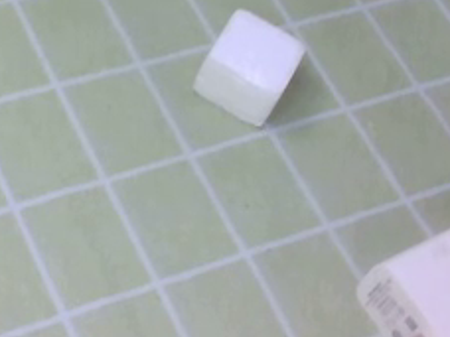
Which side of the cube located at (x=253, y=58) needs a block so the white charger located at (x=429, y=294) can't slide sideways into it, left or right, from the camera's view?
right
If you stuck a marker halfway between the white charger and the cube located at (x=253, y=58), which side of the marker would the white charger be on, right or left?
right
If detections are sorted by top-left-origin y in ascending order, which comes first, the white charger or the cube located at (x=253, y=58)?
the cube
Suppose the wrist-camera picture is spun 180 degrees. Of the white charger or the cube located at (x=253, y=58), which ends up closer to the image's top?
the white charger
